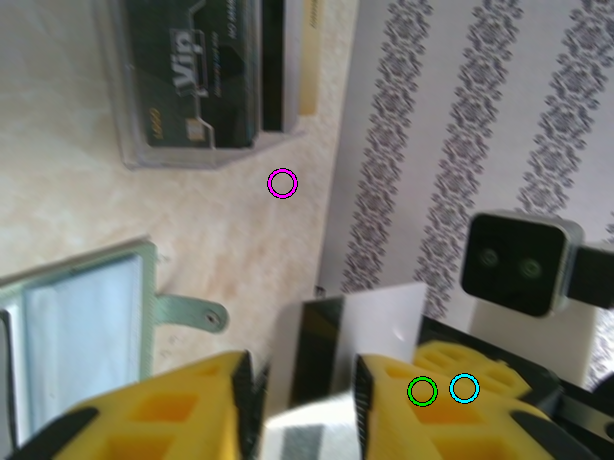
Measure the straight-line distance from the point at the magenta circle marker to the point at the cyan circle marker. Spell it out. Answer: thirty-eight centimetres
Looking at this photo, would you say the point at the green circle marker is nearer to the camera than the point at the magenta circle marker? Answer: yep
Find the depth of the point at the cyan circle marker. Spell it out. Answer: seven centimetres
